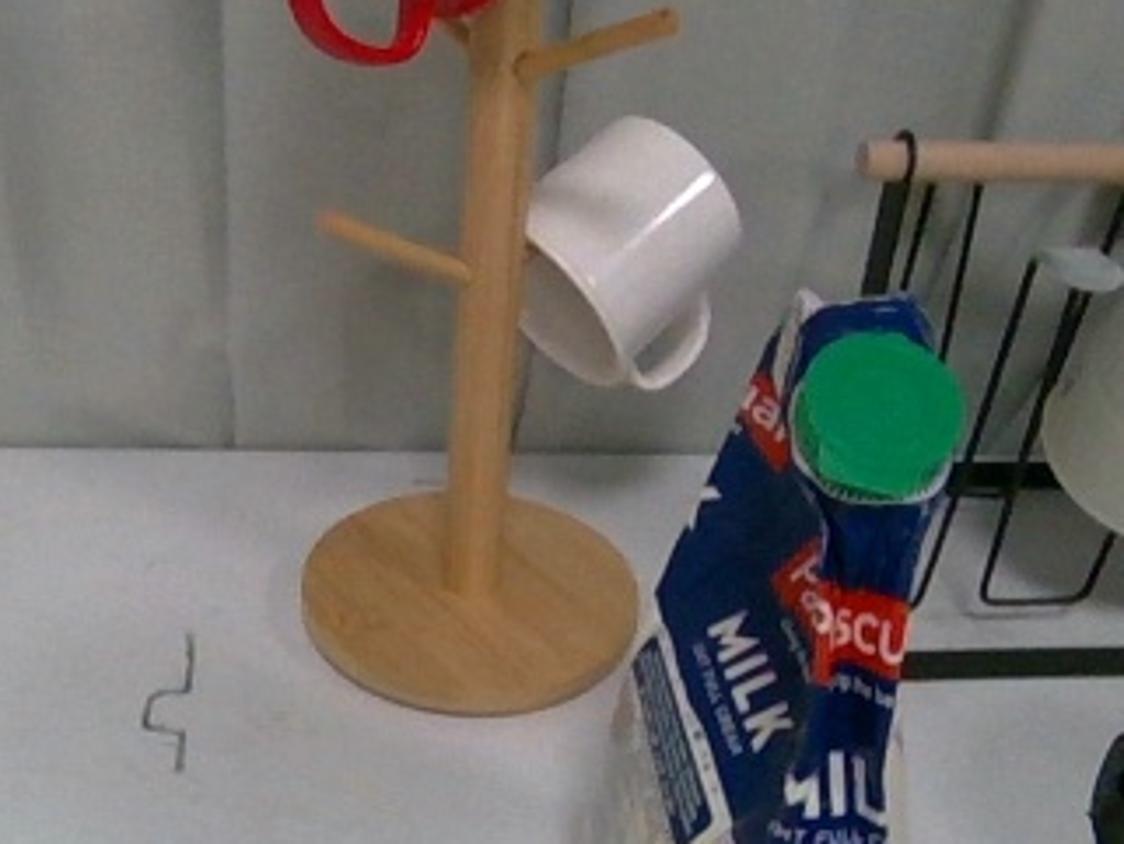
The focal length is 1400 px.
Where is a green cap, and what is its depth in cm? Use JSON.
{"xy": [880, 400], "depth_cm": 26.0}
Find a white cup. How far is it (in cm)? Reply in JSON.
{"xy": [632, 225], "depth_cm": 45.7}
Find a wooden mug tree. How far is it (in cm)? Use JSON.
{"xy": [460, 600], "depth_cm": 51.5}
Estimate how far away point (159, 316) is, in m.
0.57
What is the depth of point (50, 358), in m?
0.58
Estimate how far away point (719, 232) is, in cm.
47.2
